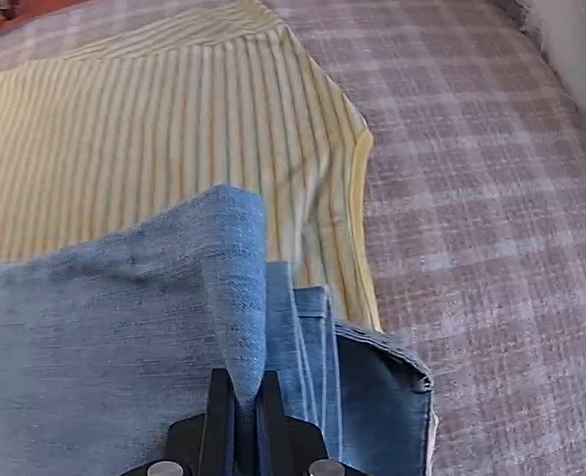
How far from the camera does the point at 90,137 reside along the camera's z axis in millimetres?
298

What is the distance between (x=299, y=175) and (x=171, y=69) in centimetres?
14.2

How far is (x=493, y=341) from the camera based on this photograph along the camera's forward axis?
0.240 meters

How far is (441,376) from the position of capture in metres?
0.231

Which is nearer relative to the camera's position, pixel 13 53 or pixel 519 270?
pixel 519 270

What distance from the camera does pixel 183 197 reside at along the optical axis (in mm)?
273

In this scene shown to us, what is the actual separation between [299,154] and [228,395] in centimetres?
20.3

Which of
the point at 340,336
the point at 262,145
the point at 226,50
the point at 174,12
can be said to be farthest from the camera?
the point at 174,12

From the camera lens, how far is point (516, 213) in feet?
0.910

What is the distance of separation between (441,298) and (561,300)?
0.286 ft

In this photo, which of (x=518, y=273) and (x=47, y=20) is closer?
(x=518, y=273)

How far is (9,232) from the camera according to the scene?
26.6 cm

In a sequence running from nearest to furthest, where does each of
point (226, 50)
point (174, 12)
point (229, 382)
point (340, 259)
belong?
point (229, 382) → point (340, 259) → point (226, 50) → point (174, 12)

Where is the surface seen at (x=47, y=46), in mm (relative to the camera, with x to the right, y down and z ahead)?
(-228, -190, 360)

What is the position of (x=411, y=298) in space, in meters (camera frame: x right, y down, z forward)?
(0.068, 0.034, 0.250)

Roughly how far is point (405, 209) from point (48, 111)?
10.97 inches

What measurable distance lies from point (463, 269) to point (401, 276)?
0.133 feet

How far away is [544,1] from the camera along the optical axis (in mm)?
330

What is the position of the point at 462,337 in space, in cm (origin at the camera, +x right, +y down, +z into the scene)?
(9.8, 5.5, 24.1)

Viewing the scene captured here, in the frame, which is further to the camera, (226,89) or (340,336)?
(226,89)

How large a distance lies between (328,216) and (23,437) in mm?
201

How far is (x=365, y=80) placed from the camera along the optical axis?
1.070ft

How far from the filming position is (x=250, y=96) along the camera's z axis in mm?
310
